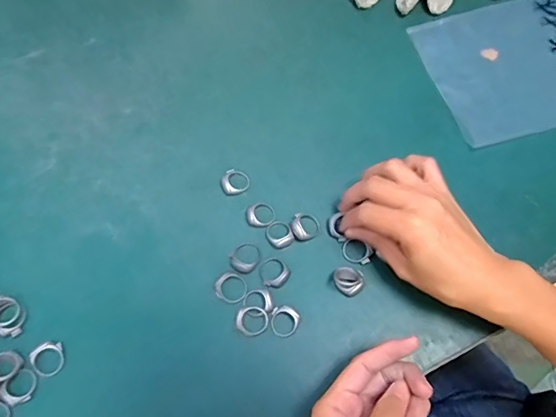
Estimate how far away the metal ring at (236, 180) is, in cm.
39.6
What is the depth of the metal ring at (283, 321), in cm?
35.4
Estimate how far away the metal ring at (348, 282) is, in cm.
36.4
